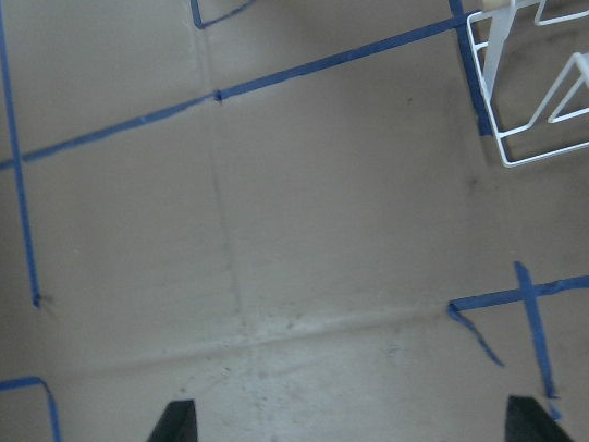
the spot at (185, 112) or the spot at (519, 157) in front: The spot at (519, 157).
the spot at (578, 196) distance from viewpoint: 40.0cm.
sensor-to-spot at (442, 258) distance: 42.9cm.
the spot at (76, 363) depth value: 53.8cm.
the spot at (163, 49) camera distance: 52.8cm.
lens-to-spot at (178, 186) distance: 51.3cm.
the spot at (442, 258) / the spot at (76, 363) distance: 39.0cm.
